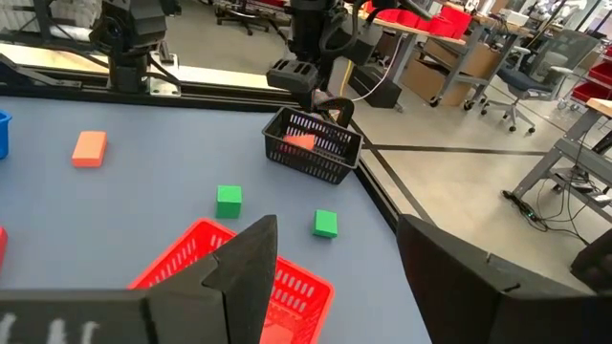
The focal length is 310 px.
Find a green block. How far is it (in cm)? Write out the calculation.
Position in the image: (228, 191)
Endpoints: (229, 185), (229, 218)
Size in pixels = 218 - 185 = 33 px
True size ≈ 4.1 cm
Depth = focal length × true size / size in pixels = 310 × 4.1 / 33 = 38.5 cm
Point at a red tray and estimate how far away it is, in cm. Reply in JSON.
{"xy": [302, 291], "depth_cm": 30.4}
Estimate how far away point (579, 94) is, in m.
3.96
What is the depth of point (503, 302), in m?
0.06
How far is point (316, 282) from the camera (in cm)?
29.2
